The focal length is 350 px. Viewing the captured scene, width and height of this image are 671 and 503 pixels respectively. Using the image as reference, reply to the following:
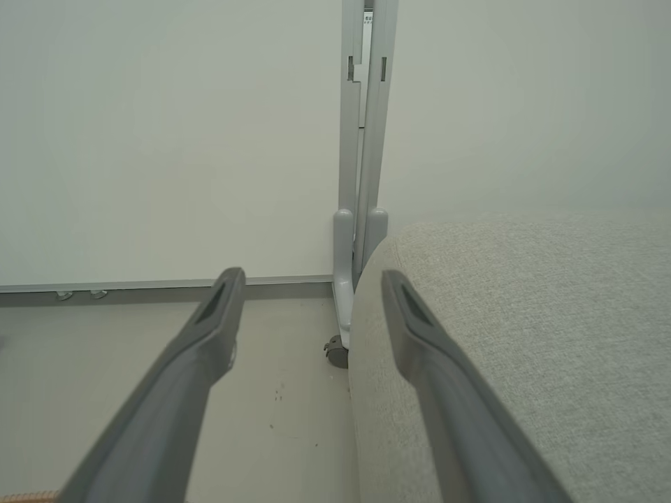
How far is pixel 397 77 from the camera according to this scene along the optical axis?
0.566m

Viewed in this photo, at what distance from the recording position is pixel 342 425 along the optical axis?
21.47 inches

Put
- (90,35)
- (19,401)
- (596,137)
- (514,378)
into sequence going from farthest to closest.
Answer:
(596,137)
(19,401)
(90,35)
(514,378)

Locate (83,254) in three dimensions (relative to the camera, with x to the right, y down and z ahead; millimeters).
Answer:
(-535, 7, 670)

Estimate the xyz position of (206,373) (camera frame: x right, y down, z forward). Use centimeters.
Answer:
(-3.0, 2.9, 7.8)

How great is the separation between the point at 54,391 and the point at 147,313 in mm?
228

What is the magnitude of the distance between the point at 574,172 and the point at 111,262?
0.948m

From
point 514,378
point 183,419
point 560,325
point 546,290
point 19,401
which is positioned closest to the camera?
point 183,419

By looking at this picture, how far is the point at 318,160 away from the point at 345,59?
16.7 cm

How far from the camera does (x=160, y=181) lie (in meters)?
0.610

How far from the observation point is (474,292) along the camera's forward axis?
295 millimetres

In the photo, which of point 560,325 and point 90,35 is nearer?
point 560,325

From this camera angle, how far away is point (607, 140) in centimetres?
65.6

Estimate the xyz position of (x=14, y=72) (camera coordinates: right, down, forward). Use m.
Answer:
(-0.518, -0.292, 0.483)

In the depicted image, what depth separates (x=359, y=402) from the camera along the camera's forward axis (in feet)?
1.228

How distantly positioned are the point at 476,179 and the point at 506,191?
70mm

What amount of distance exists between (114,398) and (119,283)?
0.263 metres

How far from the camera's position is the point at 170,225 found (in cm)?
65.9

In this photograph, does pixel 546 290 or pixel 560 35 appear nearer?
pixel 546 290

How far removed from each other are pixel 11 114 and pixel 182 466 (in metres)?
0.746

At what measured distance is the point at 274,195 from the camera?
0.652m

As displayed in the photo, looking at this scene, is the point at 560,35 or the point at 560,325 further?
the point at 560,35

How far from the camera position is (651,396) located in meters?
0.202
